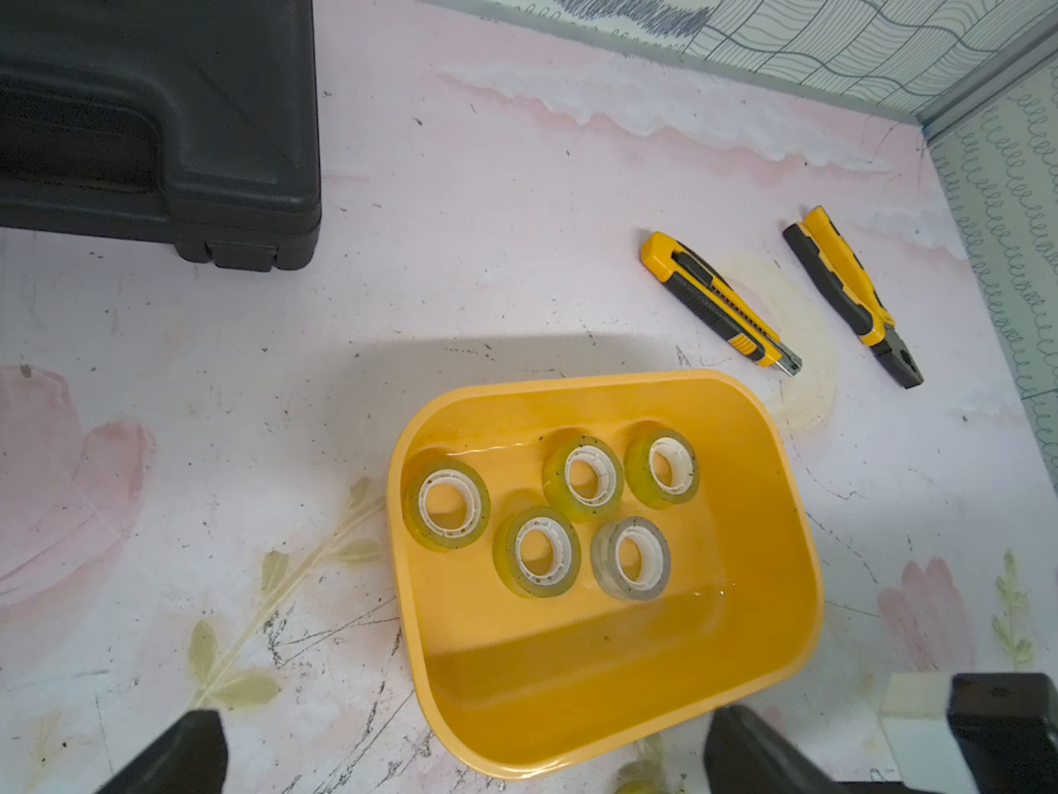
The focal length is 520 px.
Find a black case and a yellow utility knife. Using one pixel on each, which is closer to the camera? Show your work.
Black case: at (121, 119), depth ≈ 23.6 cm
Yellow utility knife: at (697, 284), depth ≈ 38.6 cm
Compare the depths: 23.6 < 38.6
Closer to the camera: black case
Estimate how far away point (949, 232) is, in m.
0.563
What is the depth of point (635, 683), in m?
0.288
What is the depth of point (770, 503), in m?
0.324
